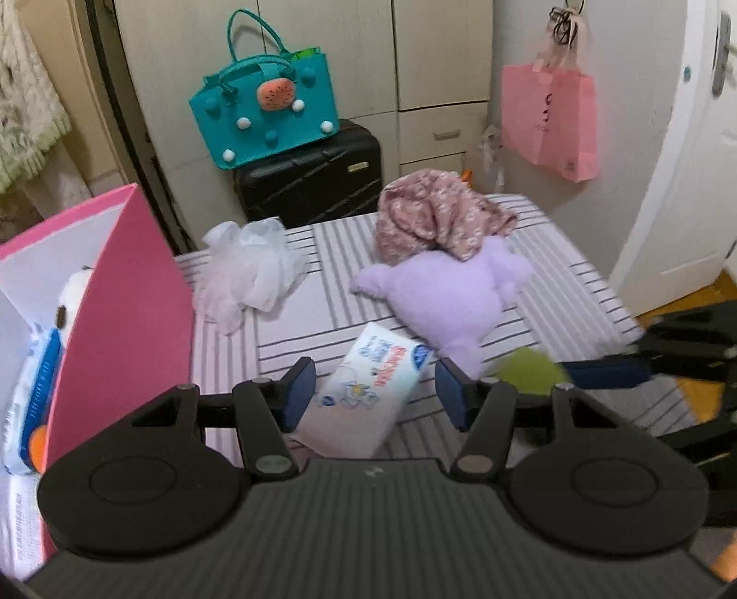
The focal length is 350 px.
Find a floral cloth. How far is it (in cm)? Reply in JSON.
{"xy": [433, 216], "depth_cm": 20.9}
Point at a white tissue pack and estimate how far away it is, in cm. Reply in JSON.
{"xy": [368, 392], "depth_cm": 17.0}
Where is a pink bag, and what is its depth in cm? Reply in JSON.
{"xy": [547, 122], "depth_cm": 69.4}
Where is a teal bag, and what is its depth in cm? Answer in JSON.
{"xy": [265, 115], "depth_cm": 62.4}
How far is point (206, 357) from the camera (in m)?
0.211
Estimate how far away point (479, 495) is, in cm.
4.8
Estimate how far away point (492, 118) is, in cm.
100.1
